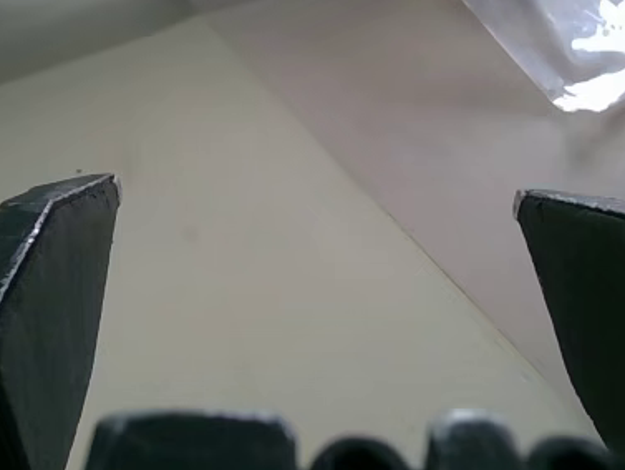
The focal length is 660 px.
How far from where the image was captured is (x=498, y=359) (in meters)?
0.23

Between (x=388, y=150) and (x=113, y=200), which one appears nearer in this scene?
(x=113, y=200)

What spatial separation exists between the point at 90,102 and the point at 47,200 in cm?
25.1

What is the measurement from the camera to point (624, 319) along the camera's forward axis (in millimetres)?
79

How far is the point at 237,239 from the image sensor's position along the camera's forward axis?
25.5cm

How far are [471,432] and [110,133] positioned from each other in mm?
269

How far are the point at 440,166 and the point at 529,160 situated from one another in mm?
40

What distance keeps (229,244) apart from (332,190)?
0.164 ft

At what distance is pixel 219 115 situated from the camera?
30.3cm

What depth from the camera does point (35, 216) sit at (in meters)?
0.07

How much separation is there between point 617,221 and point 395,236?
0.18m

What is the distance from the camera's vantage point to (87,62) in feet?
1.08

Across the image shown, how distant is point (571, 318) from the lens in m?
0.09

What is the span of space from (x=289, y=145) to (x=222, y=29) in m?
0.10

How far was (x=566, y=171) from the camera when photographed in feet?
0.93

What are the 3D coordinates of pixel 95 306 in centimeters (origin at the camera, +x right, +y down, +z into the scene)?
(-3.0, 1.0, 9.1)

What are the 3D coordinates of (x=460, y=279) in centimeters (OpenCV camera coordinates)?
(5.3, 1.6, 24.5)

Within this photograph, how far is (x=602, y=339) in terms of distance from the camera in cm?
8.4

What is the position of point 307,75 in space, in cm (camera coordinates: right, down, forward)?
(-0.2, -7.9, 32.1)

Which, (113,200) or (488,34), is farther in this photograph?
(488,34)

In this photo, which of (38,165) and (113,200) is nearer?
(113,200)
